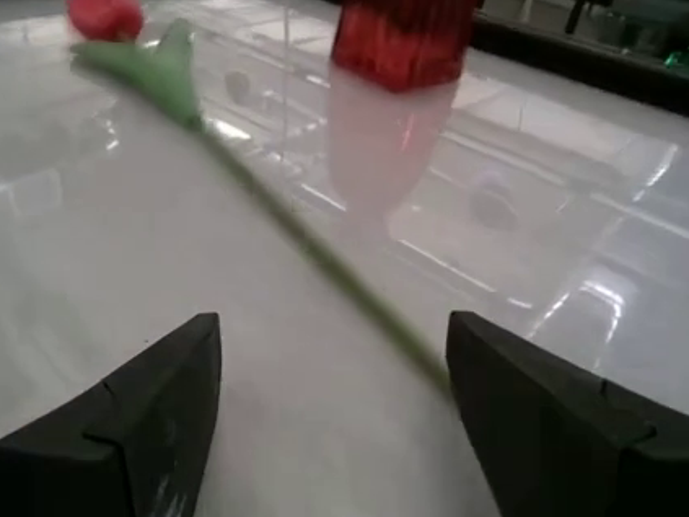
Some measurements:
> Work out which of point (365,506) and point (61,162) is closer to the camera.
point (365,506)
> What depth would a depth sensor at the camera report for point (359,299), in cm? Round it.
15
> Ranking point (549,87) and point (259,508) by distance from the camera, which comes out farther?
point (549,87)
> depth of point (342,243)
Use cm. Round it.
17
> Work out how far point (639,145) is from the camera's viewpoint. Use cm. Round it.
26
